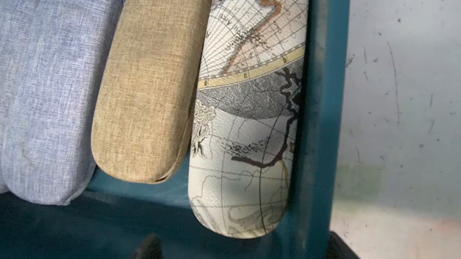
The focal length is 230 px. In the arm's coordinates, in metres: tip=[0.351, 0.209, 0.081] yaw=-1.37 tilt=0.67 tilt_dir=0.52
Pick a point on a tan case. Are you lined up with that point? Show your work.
Tan case: pixel (152, 56)
Where the gripper would land, going straight down: (249, 218)
Error right in the picture ≈ -0.059 m
Error up in the picture ≈ 0.086 m
Picture right, in the arm's axes = (cos(yaw), sin(yaw)) = (cos(-1.37), sin(-1.37)) = (0.199, -0.980)
Picture up, in the arm's axes = (-sin(yaw), cos(yaw)) = (0.980, 0.199)
Move = error right · picture right + error up · picture up = -0.059 · (0.199, -0.980) + 0.086 · (0.980, 0.199) = (0.073, 0.075) m
Target = tip + move = (0.351, 0.209) + (0.073, 0.075) = (0.424, 0.284) m
Length of the move = √(0.073² + 0.075²) = 0.105 m
Lined up (within 0.02 m)? 0.105 ≥ 0.02, so no
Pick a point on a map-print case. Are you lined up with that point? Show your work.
Map-print case: pixel (252, 96)
Where the gripper would land, going straight down: (249, 218)
Error right in the picture ≈ 0.003 m
Error up in the picture ≈ 0.062 m
Picture right, in the arm's axes = (cos(yaw), sin(yaw)) = (cos(-1.37), sin(-1.37)) = (0.199, -0.980)
Picture up, in the arm's axes = (-sin(yaw), cos(yaw)) = (0.980, 0.199)
Move = error right · picture right + error up · picture up = 0.003 · (0.199, -0.980) + 0.062 · (0.980, 0.199) = (0.061, 0.009) m
Target = tip + move = (0.351, 0.209) + (0.061, 0.009) = (0.412, 0.218) m
Length of the move = √(0.061² + 0.009²) = 0.062 m
Lined up (within 0.02 m)? 0.062 ≥ 0.02, so no
